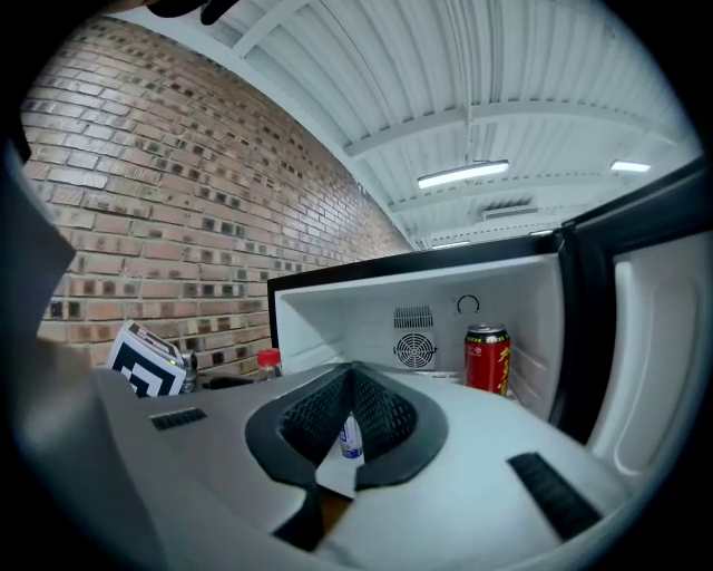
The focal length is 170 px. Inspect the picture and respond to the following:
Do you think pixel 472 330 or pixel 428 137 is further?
pixel 428 137

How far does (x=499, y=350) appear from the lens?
0.169 m

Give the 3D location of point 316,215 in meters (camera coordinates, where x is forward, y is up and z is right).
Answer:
(1.013, 0.421, -0.255)

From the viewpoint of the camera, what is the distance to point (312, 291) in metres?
0.234

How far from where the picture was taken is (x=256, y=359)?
0.590 metres

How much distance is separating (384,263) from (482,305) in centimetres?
26.2

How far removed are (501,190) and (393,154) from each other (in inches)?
75.24

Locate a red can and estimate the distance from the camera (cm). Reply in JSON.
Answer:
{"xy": [487, 359], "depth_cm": 17.5}

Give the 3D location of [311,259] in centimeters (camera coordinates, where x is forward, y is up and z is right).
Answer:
(94.6, 13.2, -26.3)

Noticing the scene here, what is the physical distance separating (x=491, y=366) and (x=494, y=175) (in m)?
3.046

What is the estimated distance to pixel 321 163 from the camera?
3.546ft

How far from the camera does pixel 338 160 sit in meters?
1.297

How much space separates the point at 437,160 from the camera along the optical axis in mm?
1720

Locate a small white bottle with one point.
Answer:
(350, 437)

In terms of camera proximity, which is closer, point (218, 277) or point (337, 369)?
point (337, 369)

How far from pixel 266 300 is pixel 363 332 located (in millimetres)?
488

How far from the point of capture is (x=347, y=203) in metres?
1.376

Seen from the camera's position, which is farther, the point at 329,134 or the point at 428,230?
the point at 428,230

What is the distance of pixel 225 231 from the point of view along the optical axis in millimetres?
531
